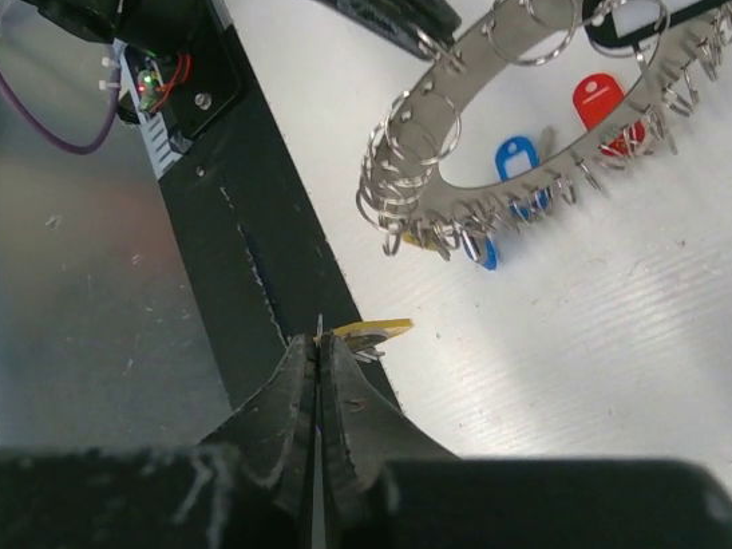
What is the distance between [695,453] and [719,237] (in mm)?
98

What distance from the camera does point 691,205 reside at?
0.914 feet

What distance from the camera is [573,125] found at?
31.0cm

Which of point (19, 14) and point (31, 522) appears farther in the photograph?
point (19, 14)

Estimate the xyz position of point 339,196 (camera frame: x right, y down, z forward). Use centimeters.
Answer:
(-1.9, -5.2, 38.4)

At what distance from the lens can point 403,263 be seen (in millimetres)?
354

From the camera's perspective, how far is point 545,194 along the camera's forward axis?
30.5cm

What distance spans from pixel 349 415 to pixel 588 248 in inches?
9.53

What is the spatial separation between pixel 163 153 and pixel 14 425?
335 millimetres

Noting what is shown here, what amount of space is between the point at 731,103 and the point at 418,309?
0.600 feet

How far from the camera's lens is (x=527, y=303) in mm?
314

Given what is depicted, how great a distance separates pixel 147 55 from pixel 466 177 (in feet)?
1.089

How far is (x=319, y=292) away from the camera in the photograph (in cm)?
38.5

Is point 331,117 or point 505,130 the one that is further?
point 331,117

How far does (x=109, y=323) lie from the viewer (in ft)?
1.643

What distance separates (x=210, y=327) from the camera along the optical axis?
0.434 m

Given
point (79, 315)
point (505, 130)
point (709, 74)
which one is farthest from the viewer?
point (79, 315)

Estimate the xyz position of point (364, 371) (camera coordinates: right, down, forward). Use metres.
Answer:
(-0.002, 0.061, 0.362)

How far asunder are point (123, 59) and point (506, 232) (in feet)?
1.330

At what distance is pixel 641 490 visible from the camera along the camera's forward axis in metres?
0.033

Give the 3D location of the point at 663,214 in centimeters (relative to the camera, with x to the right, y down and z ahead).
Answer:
(14.1, -2.8, 28.4)

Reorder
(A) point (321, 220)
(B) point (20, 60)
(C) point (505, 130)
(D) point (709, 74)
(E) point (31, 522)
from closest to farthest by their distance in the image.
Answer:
(E) point (31, 522) < (D) point (709, 74) < (C) point (505, 130) < (A) point (321, 220) < (B) point (20, 60)

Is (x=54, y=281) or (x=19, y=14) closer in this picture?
(x=54, y=281)
